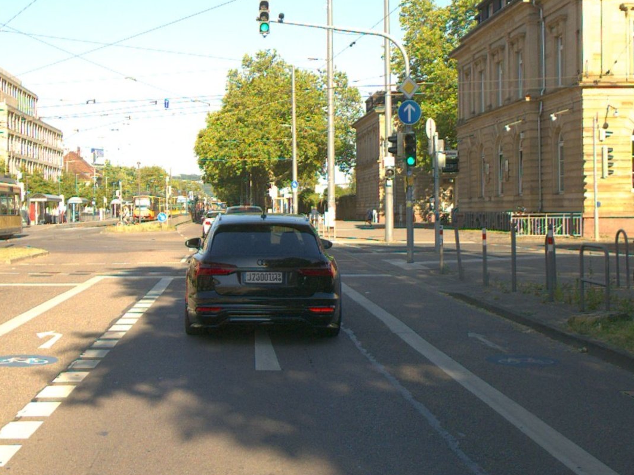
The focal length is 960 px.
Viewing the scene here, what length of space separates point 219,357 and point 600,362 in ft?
12.6

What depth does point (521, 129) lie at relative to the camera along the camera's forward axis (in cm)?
4551

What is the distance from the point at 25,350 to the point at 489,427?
5343 mm

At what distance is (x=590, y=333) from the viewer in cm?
1109

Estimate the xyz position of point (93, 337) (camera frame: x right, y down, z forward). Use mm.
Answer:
(-2661, 1132, 11398)

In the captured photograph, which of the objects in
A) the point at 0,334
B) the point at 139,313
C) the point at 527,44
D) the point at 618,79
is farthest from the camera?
the point at 527,44

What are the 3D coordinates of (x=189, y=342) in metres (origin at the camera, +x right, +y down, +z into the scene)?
(-1.45, 1.15, 10.96)

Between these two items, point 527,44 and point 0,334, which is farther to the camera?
point 527,44

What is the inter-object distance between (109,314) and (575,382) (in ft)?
23.5

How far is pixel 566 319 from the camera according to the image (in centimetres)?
1224

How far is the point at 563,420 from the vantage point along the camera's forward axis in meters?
7.22

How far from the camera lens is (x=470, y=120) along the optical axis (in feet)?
178

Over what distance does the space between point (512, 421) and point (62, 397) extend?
3.54 meters

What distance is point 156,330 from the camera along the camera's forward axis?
1194 cm

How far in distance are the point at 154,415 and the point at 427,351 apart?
4.08 meters

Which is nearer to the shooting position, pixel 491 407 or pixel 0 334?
pixel 491 407

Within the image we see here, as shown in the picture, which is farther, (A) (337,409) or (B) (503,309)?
(B) (503,309)

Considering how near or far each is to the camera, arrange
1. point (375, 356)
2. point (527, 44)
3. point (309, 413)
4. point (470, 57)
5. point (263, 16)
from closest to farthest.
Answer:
point (309, 413) < point (375, 356) < point (263, 16) < point (527, 44) < point (470, 57)

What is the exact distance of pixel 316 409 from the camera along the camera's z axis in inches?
295

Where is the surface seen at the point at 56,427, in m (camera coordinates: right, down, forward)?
(-1.80, 1.25, 6.59)

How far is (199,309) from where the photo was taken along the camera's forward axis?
10.5 meters

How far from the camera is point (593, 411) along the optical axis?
294 inches

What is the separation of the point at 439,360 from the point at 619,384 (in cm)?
181
